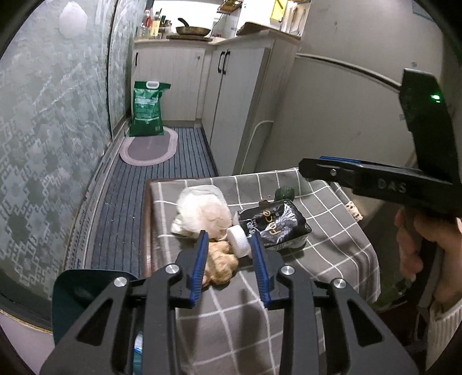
Q: Seen by the camera, which item is not farther left, the white cap at <238, 241> or the green sack at <147, 110>?
A: The white cap.
Q: If I tell someone standing where the camera is to look left of the green sack at <147, 110> to find the white cap at <238, 241>, is that correct advice?
A: No.
